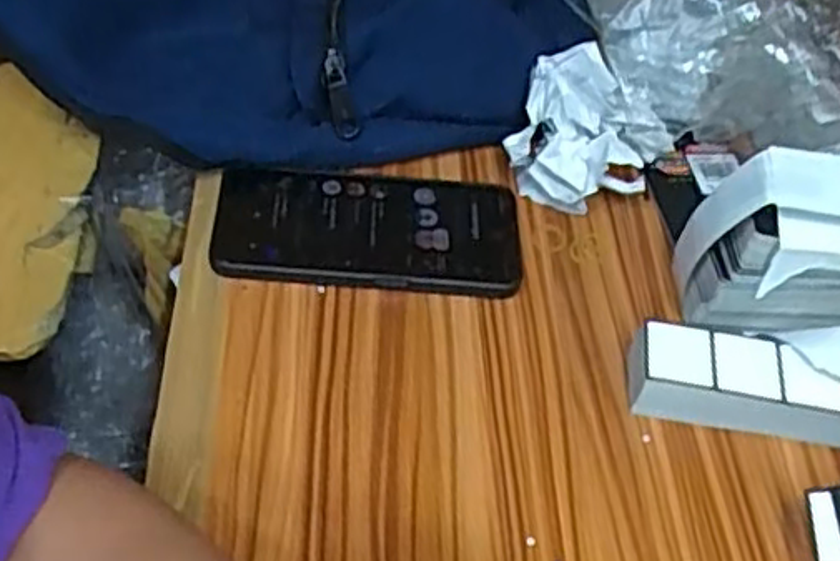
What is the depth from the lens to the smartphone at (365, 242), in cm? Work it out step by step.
Edges: (212, 220), (520, 246)
Real size parallel to the image plane ~ 17.4 cm
Size in the image = sqrt((520 - 212)**2 + (246 - 220)**2) = 309 px
Focal length ~ 970 px
Distance = focal length * real size / size in the image = 970 * 17.4 / 309 = 54.6 cm
